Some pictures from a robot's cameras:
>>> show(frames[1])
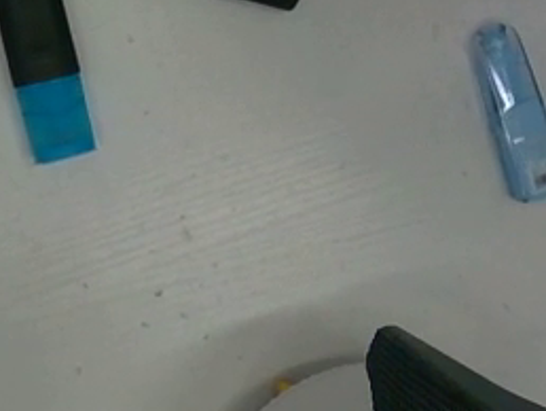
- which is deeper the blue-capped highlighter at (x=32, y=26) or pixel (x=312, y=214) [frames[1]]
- pixel (x=312, y=214)
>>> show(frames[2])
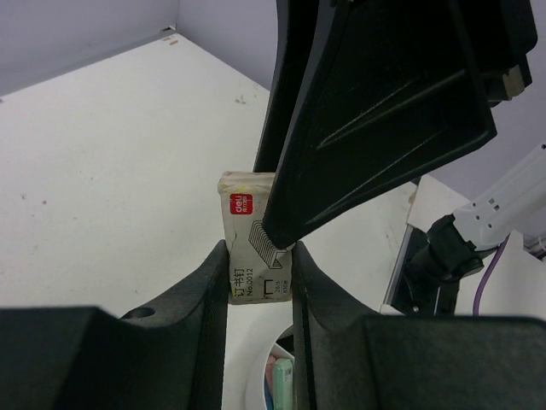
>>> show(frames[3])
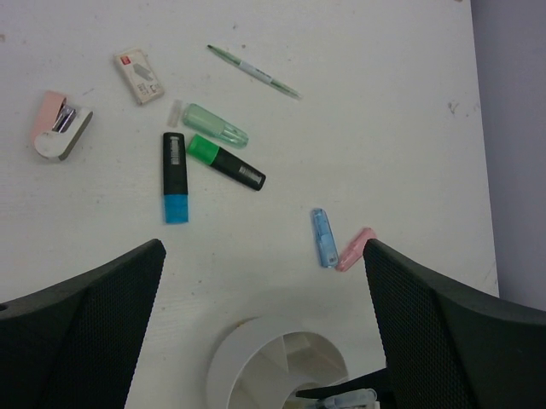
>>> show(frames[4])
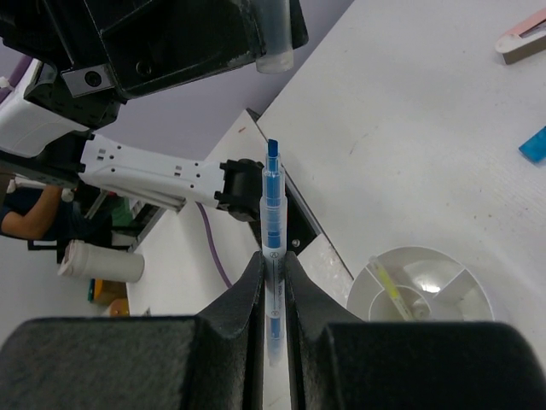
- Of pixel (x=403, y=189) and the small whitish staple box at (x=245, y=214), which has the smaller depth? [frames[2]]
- the small whitish staple box at (x=245, y=214)
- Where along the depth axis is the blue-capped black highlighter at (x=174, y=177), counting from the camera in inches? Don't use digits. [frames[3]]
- fifteen inches
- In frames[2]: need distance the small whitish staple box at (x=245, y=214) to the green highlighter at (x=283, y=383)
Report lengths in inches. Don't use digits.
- eleven inches
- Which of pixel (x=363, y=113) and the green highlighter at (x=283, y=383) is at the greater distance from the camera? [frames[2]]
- the green highlighter at (x=283, y=383)
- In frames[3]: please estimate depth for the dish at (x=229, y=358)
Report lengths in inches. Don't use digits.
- fourteen inches
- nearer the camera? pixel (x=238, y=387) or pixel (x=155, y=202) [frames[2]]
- pixel (x=238, y=387)
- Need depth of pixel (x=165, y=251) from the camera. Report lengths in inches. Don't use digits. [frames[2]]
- nineteen inches
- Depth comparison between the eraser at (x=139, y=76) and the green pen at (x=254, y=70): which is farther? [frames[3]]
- the green pen
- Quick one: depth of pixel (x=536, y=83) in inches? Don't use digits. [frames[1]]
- sixteen inches
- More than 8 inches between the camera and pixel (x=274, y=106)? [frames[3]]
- yes
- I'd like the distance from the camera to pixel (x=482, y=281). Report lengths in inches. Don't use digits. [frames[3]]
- twenty-six inches
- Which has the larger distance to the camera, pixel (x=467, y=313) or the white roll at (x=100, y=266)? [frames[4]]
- the white roll at (x=100, y=266)
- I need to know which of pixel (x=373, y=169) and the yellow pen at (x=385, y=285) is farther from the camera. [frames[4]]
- pixel (x=373, y=169)
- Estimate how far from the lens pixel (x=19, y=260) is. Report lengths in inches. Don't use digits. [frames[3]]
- thirteen inches
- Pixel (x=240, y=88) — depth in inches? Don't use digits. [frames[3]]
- seventeen inches
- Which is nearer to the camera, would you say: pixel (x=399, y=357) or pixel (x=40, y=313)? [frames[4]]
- pixel (x=399, y=357)
